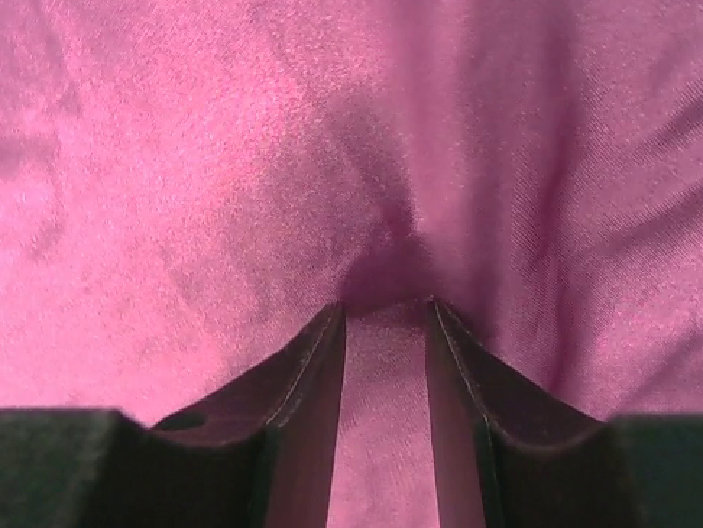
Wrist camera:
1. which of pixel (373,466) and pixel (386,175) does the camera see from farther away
pixel (373,466)
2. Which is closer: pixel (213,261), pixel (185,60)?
pixel (185,60)
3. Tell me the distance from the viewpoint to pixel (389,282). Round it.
15 cm
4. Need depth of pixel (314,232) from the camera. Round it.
15 cm
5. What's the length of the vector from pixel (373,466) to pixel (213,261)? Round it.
8 cm
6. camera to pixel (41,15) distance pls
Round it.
14 cm
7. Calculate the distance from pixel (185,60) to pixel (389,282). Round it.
7 cm
